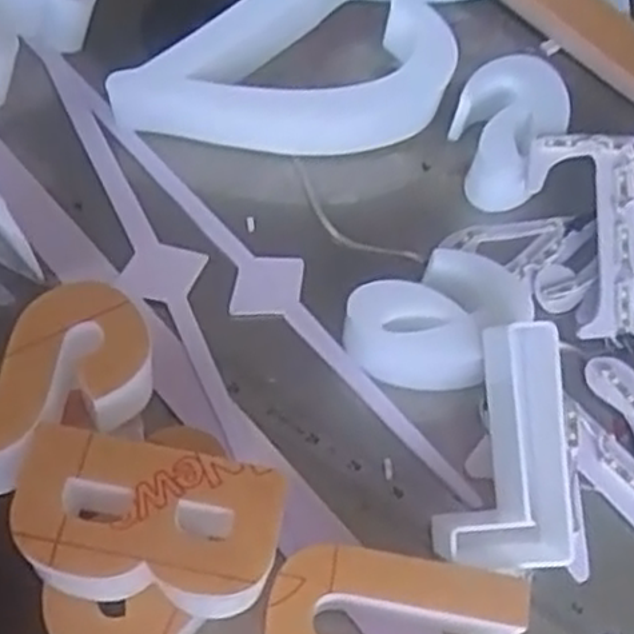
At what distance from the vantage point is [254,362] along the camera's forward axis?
50.7cm

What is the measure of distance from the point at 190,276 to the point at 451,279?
0.148m

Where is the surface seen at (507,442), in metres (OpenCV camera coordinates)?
(0.095, 0.063, 0.468)

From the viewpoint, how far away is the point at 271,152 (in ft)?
1.893

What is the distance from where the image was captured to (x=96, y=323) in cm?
41.6

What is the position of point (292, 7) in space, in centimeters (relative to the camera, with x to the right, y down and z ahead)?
(-1.5, -19.5, 57.1)

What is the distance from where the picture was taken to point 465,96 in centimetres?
57.4

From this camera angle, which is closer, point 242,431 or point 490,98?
point 242,431

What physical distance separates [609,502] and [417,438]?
0.102m

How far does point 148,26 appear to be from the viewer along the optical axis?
655 millimetres

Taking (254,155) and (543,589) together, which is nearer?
(543,589)

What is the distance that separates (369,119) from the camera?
0.573 metres

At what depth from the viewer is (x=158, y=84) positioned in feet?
1.805

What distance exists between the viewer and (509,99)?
57.4 cm

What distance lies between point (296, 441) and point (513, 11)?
1.147ft

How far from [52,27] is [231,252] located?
192 mm

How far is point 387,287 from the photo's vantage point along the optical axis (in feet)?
1.592

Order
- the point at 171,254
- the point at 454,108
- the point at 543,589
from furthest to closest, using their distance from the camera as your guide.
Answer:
the point at 454,108
the point at 171,254
the point at 543,589

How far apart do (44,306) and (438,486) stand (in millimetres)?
218

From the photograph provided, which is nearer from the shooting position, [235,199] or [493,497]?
[493,497]

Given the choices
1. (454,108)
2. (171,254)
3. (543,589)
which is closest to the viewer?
(543,589)

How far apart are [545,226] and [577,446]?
5.54 inches

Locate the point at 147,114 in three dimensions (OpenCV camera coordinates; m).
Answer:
(-0.105, -0.126, 0.562)
